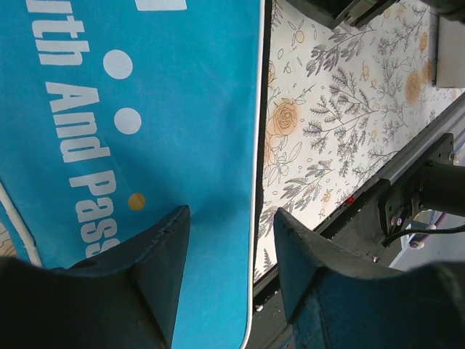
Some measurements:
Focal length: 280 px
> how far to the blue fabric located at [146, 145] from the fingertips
Roughly 2in.
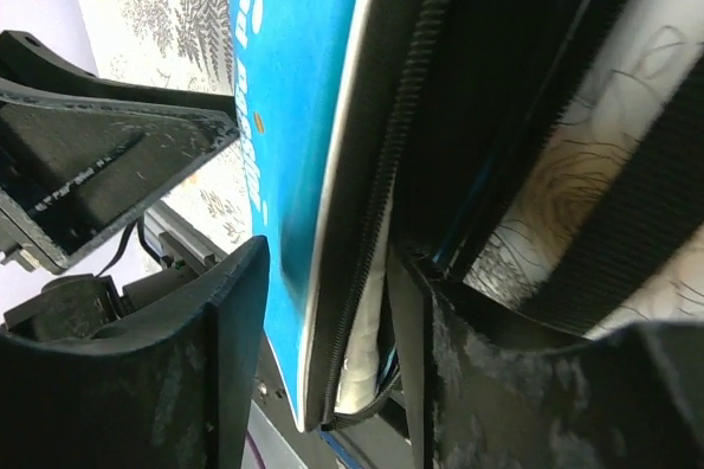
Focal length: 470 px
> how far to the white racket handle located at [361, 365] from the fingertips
Roughly 2in.
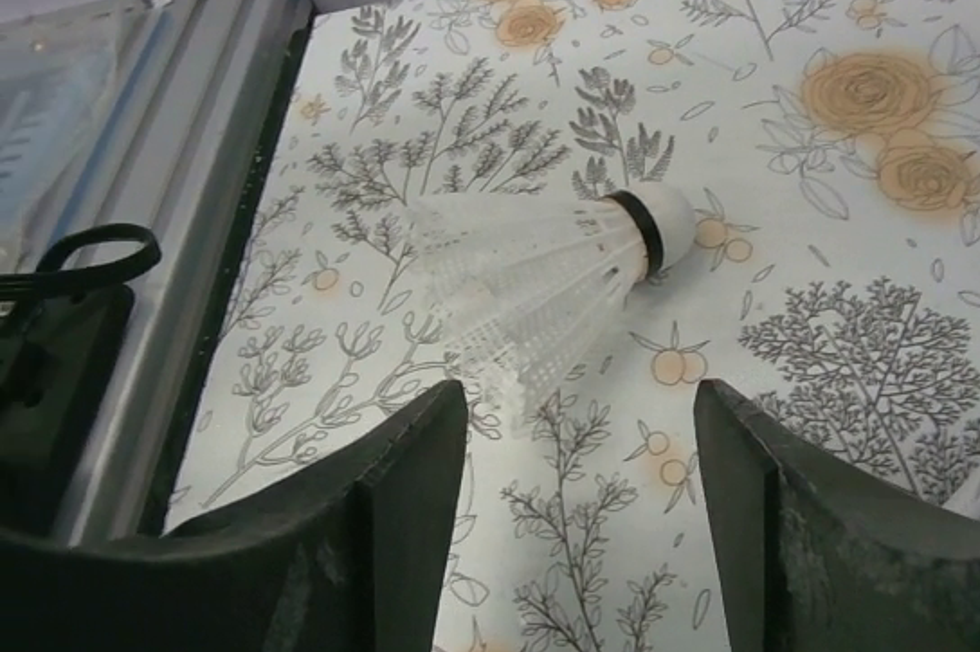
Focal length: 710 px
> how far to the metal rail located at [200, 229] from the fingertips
Roughly 8in.
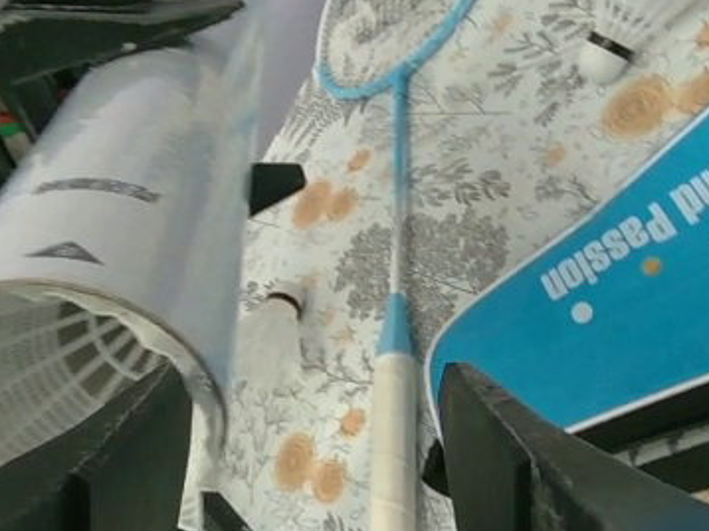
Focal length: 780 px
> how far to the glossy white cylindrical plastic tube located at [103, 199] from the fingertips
Roughly 2in.
